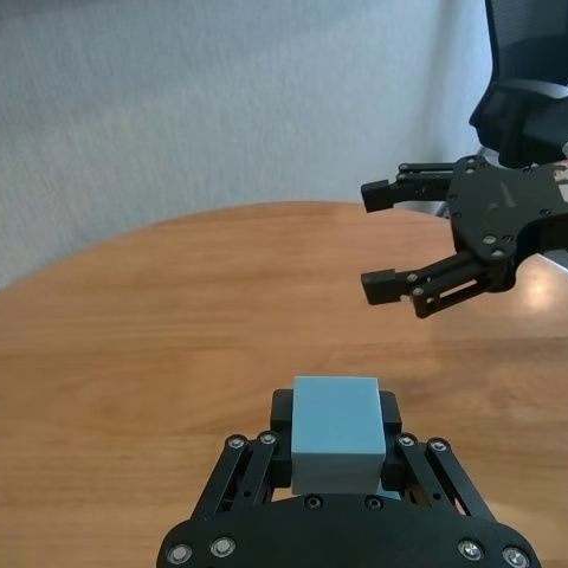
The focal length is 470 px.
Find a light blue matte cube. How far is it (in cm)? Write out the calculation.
Pixel: (337, 425)
Edges: (292, 435), (383, 435)
Apparent size = 383 - 292 = 91 px
Physical size ≈ 2.8 cm
Distance from the camera = focal length · physical size / apparent size = 470 · 2.8 / 91 = 14.5 cm
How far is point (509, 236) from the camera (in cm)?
22.9
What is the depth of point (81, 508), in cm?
26.1
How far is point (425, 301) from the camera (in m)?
0.229
